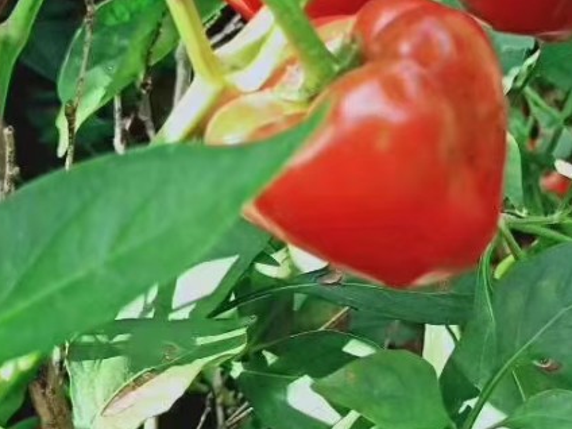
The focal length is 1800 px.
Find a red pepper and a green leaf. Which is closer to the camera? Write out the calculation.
Red pepper: pixel (389, 147), depth ~ 36.2 cm
Green leaf: pixel (82, 248), depth ~ 30.3 cm
Depths: 30.3 < 36.2
Answer: green leaf
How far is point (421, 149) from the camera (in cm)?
36.6
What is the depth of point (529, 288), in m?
0.477
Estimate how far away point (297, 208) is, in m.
0.362
